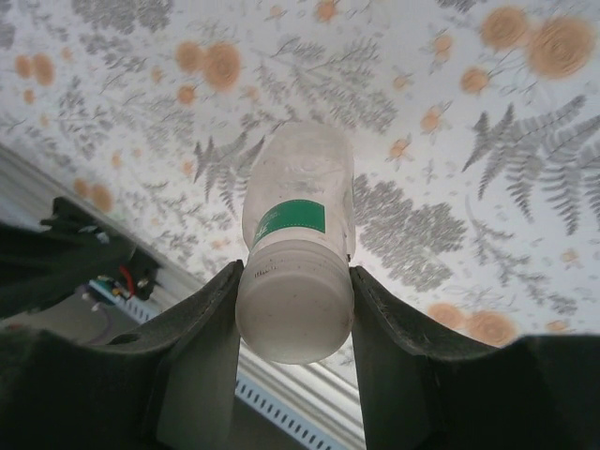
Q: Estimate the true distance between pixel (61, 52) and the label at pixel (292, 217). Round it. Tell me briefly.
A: roughly 19 inches
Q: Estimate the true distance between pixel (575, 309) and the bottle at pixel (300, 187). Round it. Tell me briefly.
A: roughly 11 inches
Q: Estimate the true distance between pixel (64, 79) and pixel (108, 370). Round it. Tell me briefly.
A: roughly 22 inches
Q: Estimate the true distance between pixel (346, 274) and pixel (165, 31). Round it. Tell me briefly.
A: roughly 15 inches
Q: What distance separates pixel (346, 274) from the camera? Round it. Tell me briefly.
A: 5 inches from the camera.
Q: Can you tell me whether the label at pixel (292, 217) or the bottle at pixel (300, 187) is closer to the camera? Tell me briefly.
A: the label
